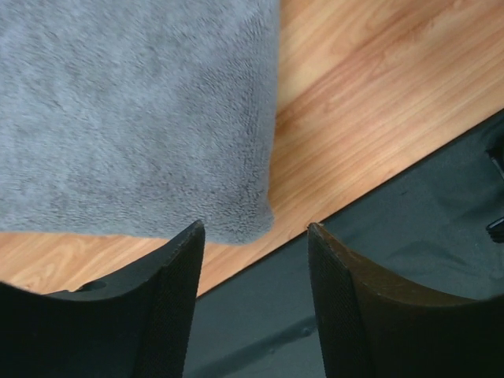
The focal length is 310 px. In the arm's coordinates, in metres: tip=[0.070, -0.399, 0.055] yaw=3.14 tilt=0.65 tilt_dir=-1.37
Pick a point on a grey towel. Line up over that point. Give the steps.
Grey towel: at (138, 102)
Where the gripper would land: (261, 218)
Gap right in the picture ≈ -0.068 m
Gap up in the picture ≈ 0.062 m
Picture right, in the arm's axes = (cos(yaw), sin(yaw)) = (cos(3.14), sin(3.14)) = (-1.000, 0.002)
Picture up, in the arm's axes = (-sin(yaw), cos(yaw)) = (-0.002, -1.000)
Move = gap right * picture right + gap up * picture up = -0.068 * (-1.000, 0.002) + 0.062 * (-0.002, -1.000) = (0.068, -0.062) m
Goal = tip + move = (0.070, -0.399) + (0.068, -0.062) = (0.138, -0.461) m
Distance to move = sqrt(0.068^2 + (-0.062)^2) = 0.092 m
Already lined up (within 0.02 m)? 0.092 >= 0.02, so no
